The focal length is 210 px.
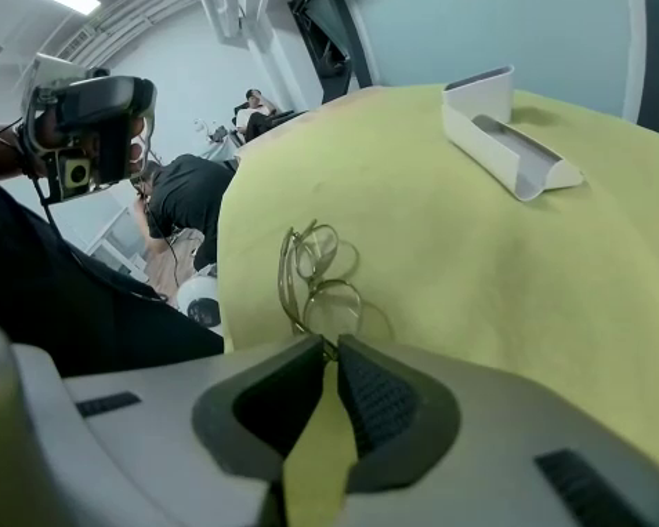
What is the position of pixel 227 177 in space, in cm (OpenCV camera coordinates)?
(-53.6, -43.7, 95.1)

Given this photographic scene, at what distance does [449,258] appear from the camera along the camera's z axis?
149mm

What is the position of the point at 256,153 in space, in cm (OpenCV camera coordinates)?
(-25.0, -36.5, 61.5)

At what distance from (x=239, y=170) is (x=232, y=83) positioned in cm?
283.2

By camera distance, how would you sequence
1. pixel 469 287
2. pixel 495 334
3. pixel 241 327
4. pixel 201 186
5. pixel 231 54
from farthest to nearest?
pixel 231 54 > pixel 201 186 > pixel 241 327 > pixel 469 287 > pixel 495 334

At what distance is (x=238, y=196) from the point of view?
398 mm

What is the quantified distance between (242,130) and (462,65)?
2423 millimetres

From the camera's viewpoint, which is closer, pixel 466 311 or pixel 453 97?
pixel 466 311

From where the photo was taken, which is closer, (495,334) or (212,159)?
(495,334)

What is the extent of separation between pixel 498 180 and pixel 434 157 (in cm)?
9.3

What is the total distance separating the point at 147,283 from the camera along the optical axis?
1876 mm

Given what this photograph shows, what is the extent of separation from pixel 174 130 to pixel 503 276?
3.549 metres

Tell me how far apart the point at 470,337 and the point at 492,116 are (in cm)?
35.4

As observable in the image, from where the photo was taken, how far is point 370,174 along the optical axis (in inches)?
10.32

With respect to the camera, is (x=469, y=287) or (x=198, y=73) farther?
(x=198, y=73)

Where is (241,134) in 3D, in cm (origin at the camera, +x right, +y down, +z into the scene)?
(-114.9, -162.7, 221.6)

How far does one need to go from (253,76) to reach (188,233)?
233.0 centimetres

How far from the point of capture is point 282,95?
2180 millimetres

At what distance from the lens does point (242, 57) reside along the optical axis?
6.120ft

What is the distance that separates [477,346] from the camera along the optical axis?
108 millimetres

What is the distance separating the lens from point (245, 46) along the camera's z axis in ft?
5.829

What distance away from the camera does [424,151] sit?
0.830 ft

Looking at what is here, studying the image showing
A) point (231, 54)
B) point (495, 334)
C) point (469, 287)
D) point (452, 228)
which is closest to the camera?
point (495, 334)
